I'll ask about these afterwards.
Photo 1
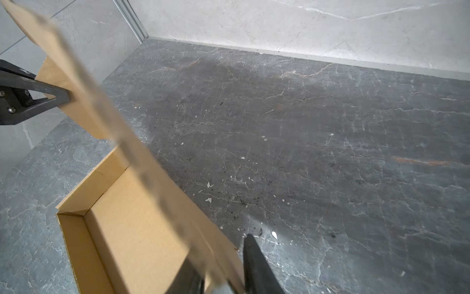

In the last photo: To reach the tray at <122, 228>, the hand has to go left.
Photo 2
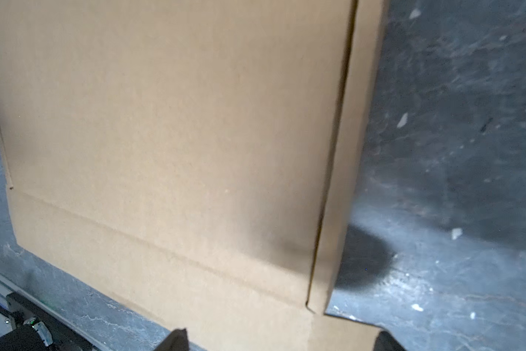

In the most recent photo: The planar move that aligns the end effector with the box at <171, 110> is 6 cm left and 7 cm up.
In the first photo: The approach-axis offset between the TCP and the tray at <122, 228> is 13 cm.
